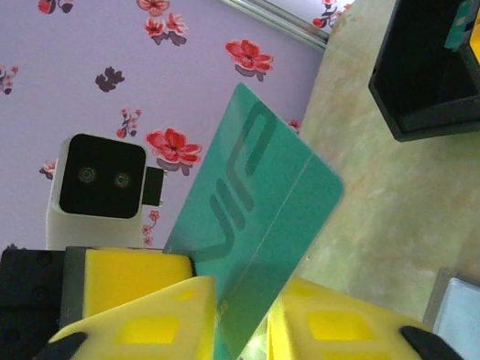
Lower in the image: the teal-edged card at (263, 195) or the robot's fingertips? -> the robot's fingertips
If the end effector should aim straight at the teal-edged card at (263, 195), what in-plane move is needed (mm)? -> 5 millimetres to the right / 26 millimetres up
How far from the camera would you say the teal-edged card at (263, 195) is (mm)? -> 87 millimetres
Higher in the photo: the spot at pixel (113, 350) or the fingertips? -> the fingertips
